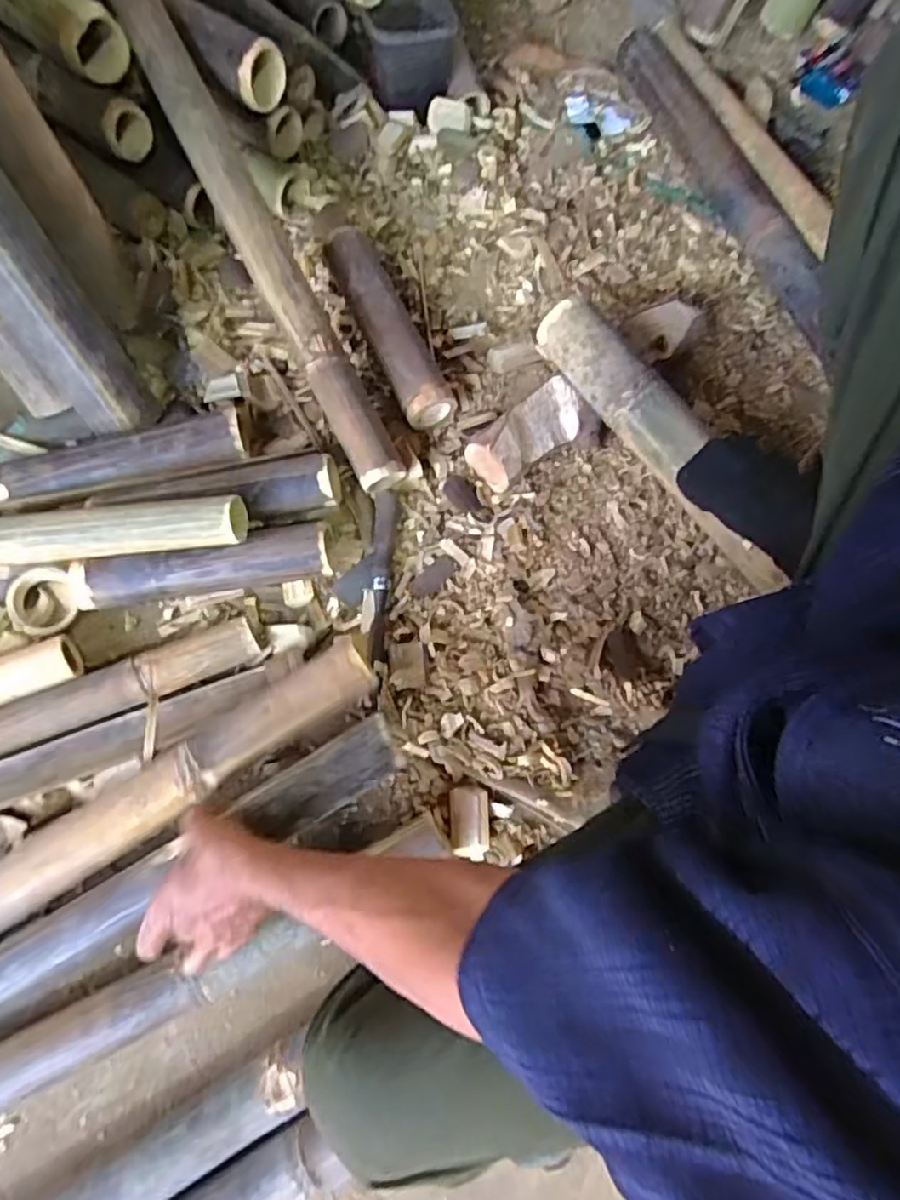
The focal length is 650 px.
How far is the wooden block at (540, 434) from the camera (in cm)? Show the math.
Edge pixels: (479, 479), (584, 400)
Actual size ≈ 15.1 cm
Size in the image = √((584 - 479)² + (479 - 400)²) = 131 px
Depth = focal length × actual size / size in the image = 650 × 15.1 / 131 = 74.9 cm
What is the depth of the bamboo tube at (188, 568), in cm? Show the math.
Edge pixels: (76, 590), (327, 546)
Actual size ≈ 26.9 cm
Size in the image = √((327 - 76)² + (590 - 546)²) = 255 px
Depth = focal length × actual size / size in the image = 650 × 26.9 / 255 = 68.6 cm
